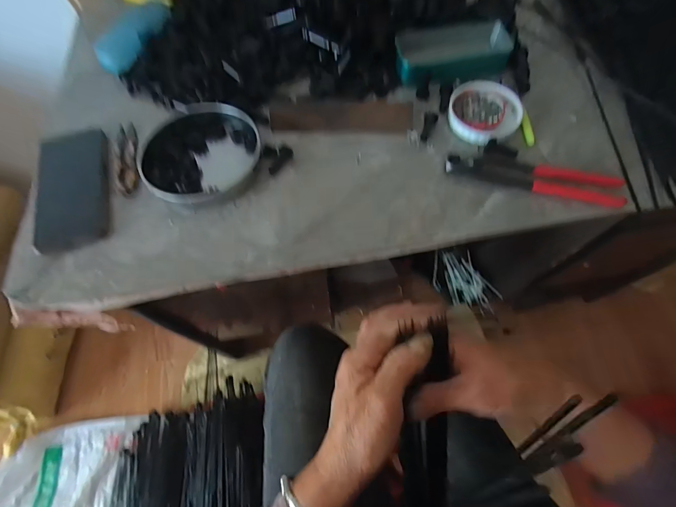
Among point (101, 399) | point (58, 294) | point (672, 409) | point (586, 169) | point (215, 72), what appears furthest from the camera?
point (101, 399)

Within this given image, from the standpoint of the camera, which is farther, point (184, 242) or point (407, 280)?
point (407, 280)

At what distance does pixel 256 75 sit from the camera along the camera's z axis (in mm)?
487

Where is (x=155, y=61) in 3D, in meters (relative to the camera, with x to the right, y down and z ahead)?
(-0.270, -0.284, 0.505)

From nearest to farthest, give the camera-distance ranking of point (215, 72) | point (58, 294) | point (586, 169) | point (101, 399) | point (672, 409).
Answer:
1. point (58, 294)
2. point (586, 169)
3. point (215, 72)
4. point (672, 409)
5. point (101, 399)

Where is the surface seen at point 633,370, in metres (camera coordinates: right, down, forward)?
(0.906, 0.357, 1.049)

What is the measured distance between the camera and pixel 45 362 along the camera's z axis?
1018 mm

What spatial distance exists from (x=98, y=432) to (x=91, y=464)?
82 millimetres

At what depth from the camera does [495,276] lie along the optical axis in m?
1.083

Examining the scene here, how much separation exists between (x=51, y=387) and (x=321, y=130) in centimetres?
118.3

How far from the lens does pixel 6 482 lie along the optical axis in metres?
0.959

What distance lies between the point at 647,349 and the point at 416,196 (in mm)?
1164

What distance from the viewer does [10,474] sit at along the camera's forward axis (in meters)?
0.961

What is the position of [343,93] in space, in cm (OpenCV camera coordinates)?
(0.7, -21.8, 46.8)

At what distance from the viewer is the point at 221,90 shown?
0.472 metres

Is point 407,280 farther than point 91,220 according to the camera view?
Yes

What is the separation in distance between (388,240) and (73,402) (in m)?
1.207

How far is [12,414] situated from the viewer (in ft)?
3.091

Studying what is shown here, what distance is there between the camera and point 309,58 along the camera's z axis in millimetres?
504

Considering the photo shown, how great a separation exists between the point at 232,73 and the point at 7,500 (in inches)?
51.51

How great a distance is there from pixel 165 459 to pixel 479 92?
1119 mm

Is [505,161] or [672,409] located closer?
[505,161]

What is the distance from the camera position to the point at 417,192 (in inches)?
15.83
